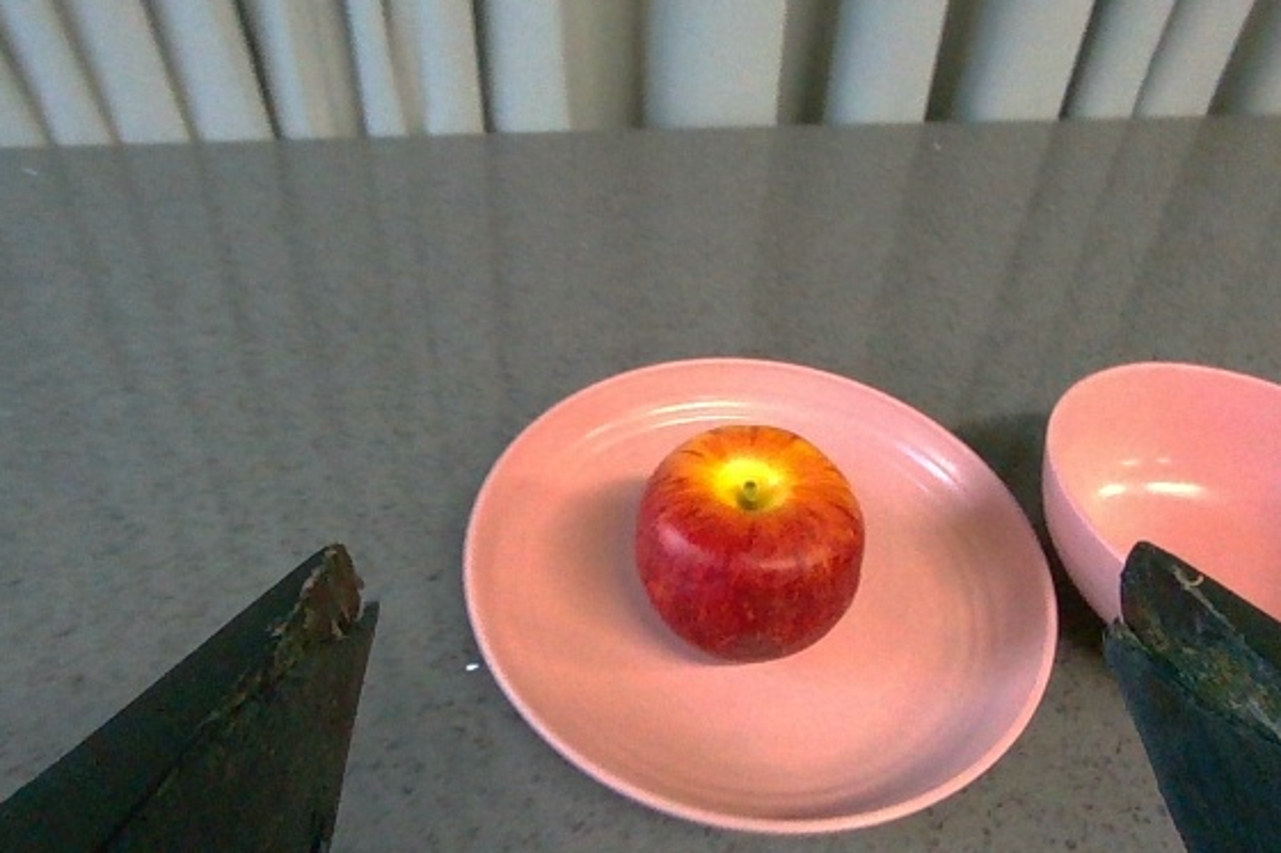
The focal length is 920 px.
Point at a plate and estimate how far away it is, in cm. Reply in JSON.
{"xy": [573, 650], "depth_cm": 29.7}
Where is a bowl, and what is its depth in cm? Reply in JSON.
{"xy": [1215, 490], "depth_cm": 35.6}
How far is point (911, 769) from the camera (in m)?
0.264
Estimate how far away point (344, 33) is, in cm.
58.6
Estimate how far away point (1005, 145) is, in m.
0.648
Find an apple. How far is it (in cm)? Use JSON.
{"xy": [751, 543], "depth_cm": 25.8}
